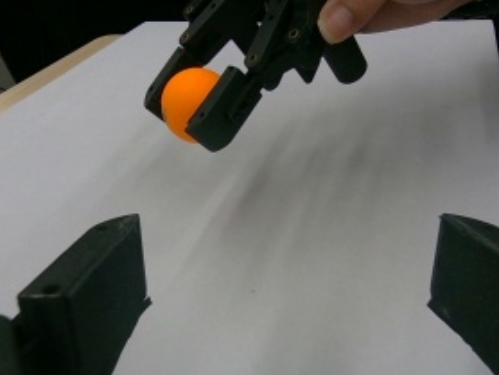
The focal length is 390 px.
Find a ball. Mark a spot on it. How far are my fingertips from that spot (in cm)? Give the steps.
Where the fingertips would meet: at (290, 234), depth ≈ 11.4 cm
Ball: at (185, 97), depth ≈ 20.2 cm
Ahead = object depth − fingertip depth = 20.2 − 11.4 = 8.8 cm
Right of the fingertips ≈ -4.6 cm
Down from the fingertips ≈ -6.5 cm
Distance = √(ahead² + right² + down²) = √(8.8² + (-4.6)² + (-6.5)²) = 11.9 cm
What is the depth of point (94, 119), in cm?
40.6
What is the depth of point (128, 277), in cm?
8.5
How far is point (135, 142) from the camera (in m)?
0.364
